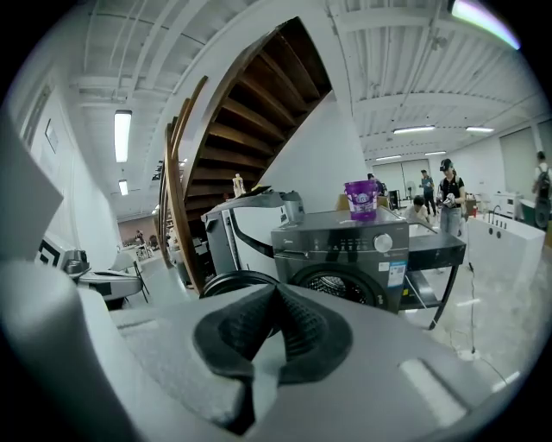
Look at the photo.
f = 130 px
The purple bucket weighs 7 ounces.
point (x=167, y=167) further than 2.3 m from cam Nope.
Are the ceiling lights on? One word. Yes
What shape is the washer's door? The washer's door is round.
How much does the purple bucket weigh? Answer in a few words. 7 ounces
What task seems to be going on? Possibly a laundry task at the washing machine
